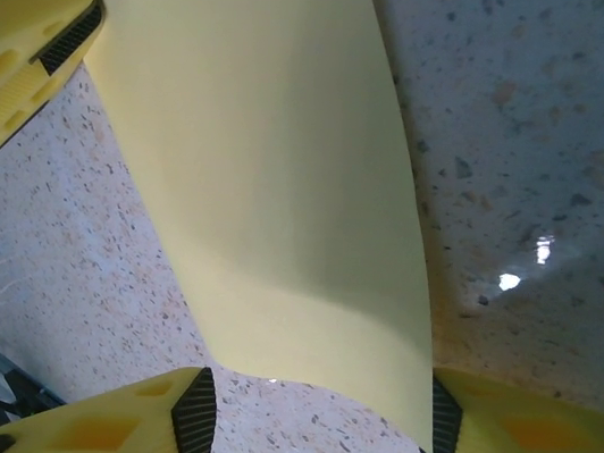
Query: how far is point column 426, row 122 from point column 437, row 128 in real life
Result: About 0.2 centimetres.
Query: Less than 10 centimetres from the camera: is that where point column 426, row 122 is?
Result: yep
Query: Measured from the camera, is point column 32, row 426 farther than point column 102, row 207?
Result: nope
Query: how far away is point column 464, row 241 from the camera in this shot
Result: 8.0 centimetres.
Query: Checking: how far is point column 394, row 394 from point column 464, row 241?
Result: About 4.7 centimetres apart.
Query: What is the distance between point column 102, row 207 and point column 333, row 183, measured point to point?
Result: It's about 10.9 centimetres.
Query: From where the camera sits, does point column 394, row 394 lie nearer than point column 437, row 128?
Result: nope
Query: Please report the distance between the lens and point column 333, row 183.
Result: It's about 9.1 centimetres away.
